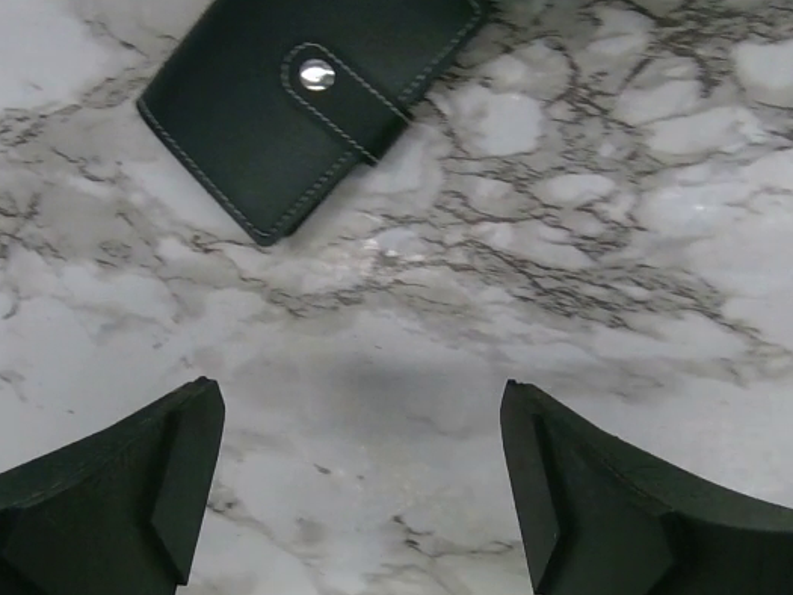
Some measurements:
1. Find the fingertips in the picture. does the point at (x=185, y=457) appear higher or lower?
Lower.
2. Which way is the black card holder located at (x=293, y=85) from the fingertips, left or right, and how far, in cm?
2.3 centimeters to the left.
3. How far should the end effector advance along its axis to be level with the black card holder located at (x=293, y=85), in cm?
Approx. 9.9 centimeters.
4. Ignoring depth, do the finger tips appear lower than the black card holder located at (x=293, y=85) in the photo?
Yes.
